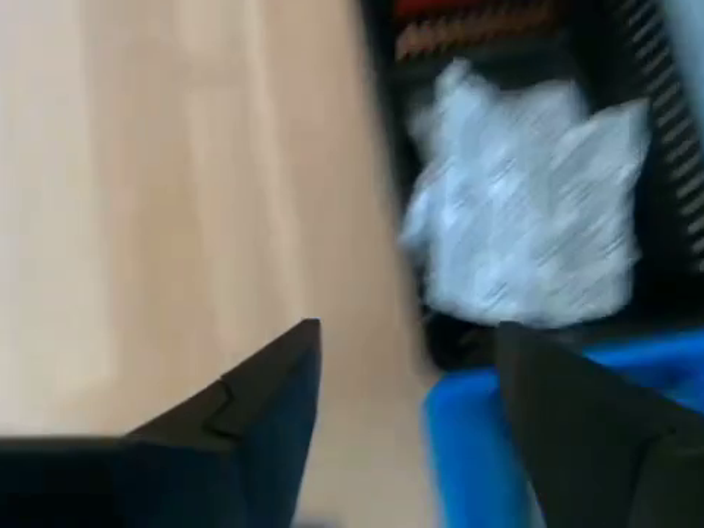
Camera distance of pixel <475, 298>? Roughly 6.9 inches.
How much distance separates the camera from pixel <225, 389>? Roughly 2.8 inches.
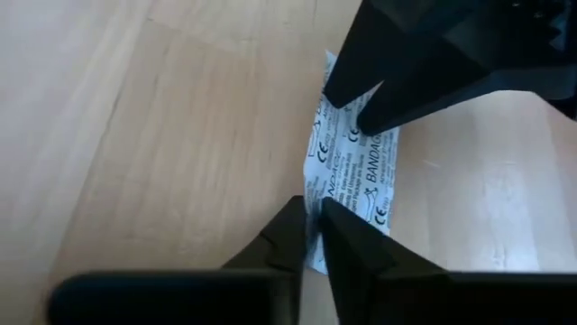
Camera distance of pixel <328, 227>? Roughly 3.7 inches.
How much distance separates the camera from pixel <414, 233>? Roughly 5.0 inches.
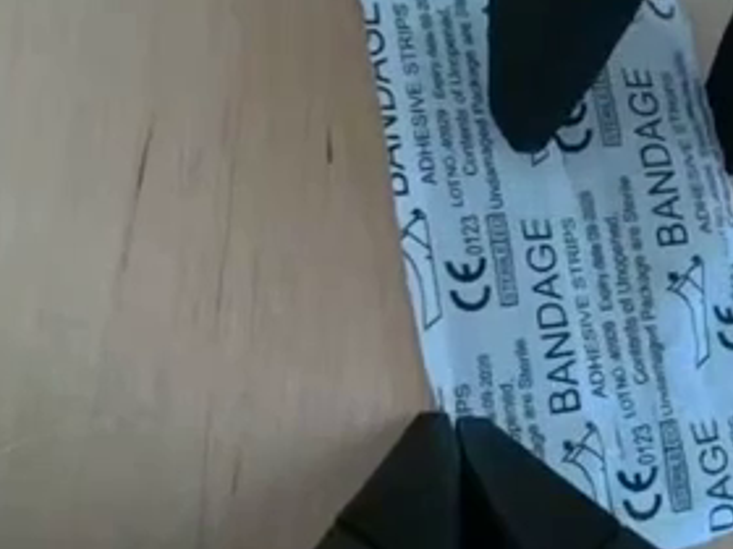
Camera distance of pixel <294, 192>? Roughly 4.1 inches.
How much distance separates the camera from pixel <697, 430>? Roughly 4.5 inches.
